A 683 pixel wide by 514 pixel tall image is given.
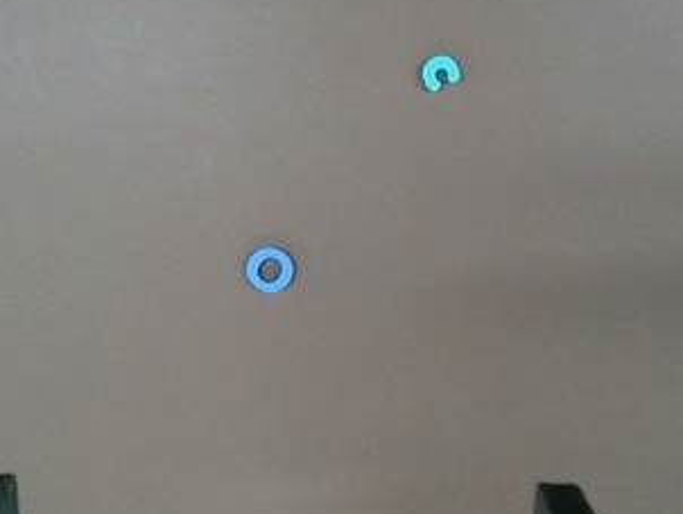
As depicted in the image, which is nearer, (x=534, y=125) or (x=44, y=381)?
(x=534, y=125)

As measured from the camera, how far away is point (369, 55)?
604mm

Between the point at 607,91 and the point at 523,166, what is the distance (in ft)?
0.255

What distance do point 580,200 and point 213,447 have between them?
322mm

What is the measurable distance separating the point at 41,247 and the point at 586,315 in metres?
0.397

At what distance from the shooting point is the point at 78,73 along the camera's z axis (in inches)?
23.95

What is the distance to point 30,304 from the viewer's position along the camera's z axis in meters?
0.641

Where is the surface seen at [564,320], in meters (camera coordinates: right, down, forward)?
(0.161, 0.045, 0.639)

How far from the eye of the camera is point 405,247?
0.630 metres

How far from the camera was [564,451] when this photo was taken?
65.8cm

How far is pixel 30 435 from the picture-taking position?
2.166 ft

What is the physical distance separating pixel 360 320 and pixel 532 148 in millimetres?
173

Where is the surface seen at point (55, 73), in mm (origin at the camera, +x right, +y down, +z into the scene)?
(-202, -129, 608)

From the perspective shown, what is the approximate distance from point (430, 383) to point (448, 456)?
0.057 meters

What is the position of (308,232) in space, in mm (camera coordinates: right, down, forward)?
(-23, -18, 628)

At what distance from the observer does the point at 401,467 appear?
661 millimetres

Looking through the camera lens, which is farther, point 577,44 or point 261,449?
point 261,449

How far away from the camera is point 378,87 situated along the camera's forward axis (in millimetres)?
608

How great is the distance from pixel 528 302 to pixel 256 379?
205 mm

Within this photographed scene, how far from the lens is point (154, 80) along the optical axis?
23.97 inches

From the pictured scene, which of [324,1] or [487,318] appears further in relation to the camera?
[487,318]
